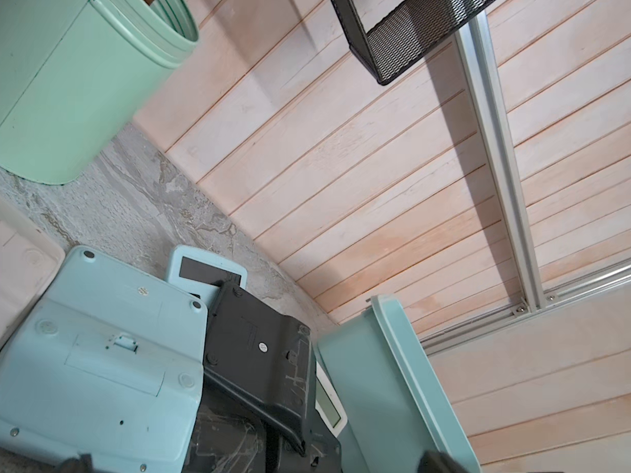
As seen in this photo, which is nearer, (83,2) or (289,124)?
(83,2)

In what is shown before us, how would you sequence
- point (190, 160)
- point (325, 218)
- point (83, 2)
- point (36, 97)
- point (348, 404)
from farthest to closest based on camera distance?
point (325, 218), point (190, 160), point (348, 404), point (36, 97), point (83, 2)

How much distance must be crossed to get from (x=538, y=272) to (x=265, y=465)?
676 mm

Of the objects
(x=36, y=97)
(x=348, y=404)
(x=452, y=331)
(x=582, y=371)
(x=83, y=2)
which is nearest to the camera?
(x=83, y=2)

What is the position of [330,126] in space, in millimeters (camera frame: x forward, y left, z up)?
(519, -14, 144)

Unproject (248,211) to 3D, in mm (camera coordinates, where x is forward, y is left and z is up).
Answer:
(569, 116, 37)

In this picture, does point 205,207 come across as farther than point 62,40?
Yes

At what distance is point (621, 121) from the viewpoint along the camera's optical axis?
62.1 cm

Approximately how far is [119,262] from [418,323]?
2.518 ft

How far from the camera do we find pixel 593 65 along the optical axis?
55.3 centimetres

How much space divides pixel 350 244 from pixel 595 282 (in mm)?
553

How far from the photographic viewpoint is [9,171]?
221mm

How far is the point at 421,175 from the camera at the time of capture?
0.61 meters

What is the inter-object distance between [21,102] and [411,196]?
555mm

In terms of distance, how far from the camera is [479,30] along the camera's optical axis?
44.0 centimetres

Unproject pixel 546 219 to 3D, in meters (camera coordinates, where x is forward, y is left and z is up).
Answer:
(0.722, -0.411, 0.023)

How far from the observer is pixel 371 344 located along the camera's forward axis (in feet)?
1.40

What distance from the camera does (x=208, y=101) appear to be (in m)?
0.45

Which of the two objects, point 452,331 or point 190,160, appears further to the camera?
point 452,331

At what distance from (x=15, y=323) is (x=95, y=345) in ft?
0.14

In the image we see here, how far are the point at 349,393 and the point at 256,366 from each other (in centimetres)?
19.3

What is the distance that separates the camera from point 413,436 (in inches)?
15.44

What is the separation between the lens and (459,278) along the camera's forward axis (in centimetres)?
80.3
